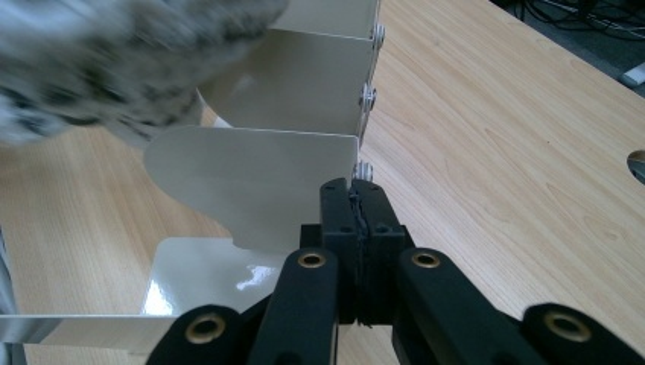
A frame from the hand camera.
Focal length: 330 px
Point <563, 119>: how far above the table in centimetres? ~0.0cm
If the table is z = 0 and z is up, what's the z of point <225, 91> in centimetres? ~12.9cm
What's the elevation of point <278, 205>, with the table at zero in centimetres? ~10.9cm
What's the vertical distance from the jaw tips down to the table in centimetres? ~15.4cm
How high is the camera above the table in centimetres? ~25.3cm
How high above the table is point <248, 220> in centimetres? ~9.5cm
